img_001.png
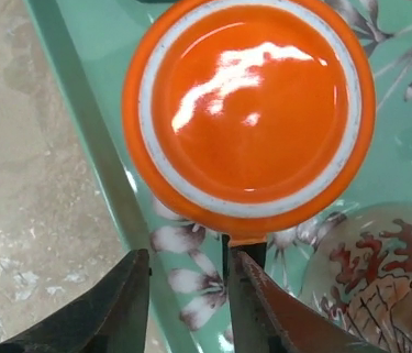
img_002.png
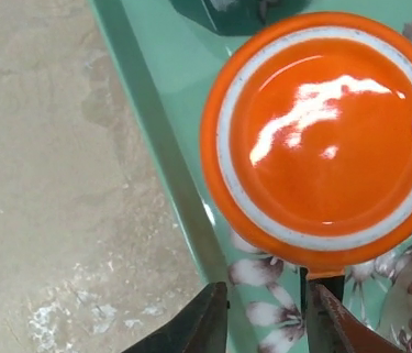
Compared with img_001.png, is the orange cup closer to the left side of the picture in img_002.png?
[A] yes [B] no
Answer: [B]
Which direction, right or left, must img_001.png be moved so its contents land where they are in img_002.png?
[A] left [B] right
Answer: [B]
